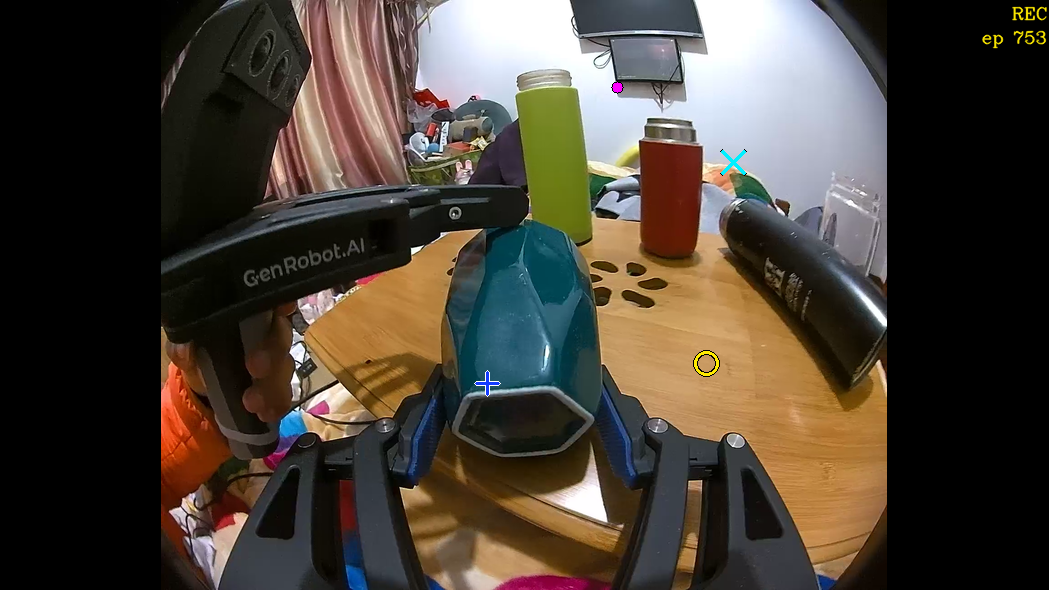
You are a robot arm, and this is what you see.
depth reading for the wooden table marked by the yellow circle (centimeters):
13.2
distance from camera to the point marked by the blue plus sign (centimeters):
7.4
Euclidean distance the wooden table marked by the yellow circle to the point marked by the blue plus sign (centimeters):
13.1
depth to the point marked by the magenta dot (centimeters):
125.1
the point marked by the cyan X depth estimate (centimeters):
114.0
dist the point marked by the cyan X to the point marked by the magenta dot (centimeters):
83.3
